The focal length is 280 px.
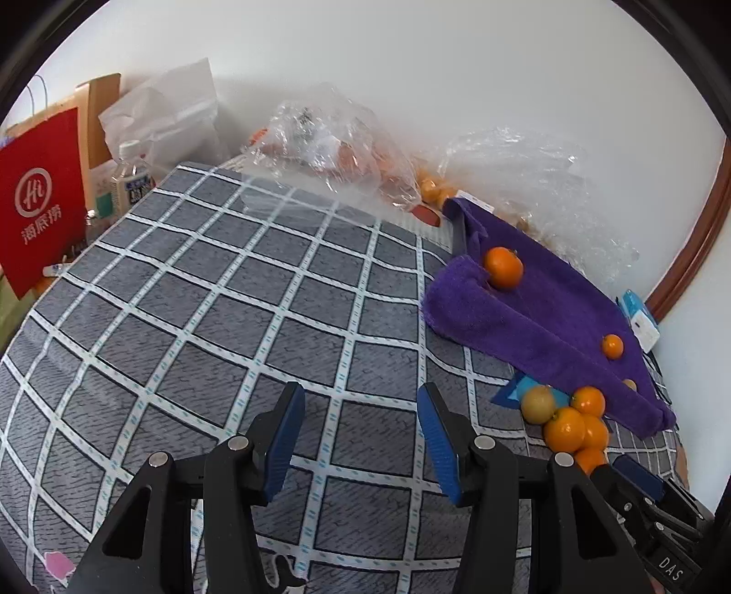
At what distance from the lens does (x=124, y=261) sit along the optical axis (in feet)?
0.445

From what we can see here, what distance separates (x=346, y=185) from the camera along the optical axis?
255 mm

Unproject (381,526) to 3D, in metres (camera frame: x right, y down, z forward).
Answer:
(0.008, 0.087, 0.093)

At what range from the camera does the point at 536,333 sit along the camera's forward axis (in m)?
0.171

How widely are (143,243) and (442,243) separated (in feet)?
0.922

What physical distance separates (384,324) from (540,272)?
27.9cm

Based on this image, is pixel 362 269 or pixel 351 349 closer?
pixel 351 349

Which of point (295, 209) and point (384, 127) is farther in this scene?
point (384, 127)

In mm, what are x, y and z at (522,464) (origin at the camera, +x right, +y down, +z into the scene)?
(49, 44, 66)

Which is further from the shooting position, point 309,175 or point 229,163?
point 229,163

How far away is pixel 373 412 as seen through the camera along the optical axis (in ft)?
0.428

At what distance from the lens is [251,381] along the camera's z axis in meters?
0.124

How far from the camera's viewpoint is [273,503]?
0.295 ft

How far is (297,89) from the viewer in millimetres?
350

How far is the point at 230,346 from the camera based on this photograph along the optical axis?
0.131m

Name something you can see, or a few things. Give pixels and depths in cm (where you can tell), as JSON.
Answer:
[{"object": "purple towel", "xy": [538, 310], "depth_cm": 25.4}, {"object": "bottle", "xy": [133, 175]}, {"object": "checked cloth", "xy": [219, 291], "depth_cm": 15.1}, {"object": "red bag", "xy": [39, 201]}]

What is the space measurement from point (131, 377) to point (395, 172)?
282 millimetres

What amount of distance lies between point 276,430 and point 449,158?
407 millimetres
